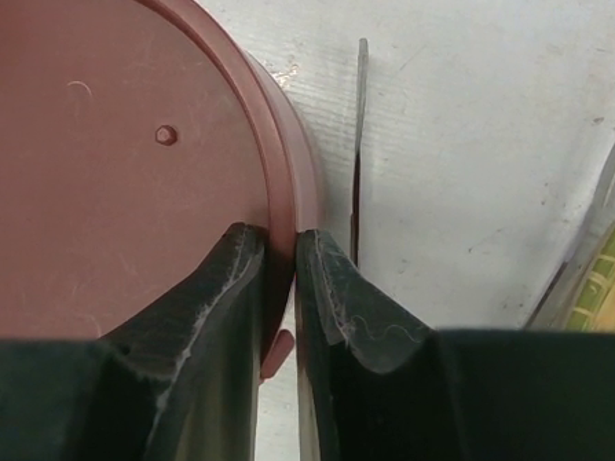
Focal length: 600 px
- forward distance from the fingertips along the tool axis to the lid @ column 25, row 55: 4 cm.
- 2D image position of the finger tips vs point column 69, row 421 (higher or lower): Higher.
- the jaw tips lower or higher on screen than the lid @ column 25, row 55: Lower.
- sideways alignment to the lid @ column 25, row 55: Left 7 cm.
